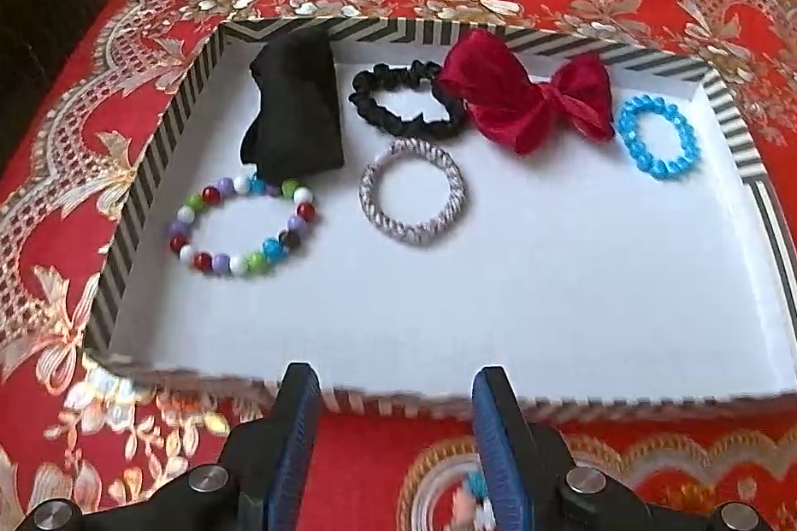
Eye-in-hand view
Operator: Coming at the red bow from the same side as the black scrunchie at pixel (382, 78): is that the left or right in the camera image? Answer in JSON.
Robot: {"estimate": "left"}
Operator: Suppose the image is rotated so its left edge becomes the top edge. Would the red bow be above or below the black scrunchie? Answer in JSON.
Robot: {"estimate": "below"}
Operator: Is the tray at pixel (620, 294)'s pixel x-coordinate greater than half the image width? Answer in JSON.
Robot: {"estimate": "yes"}
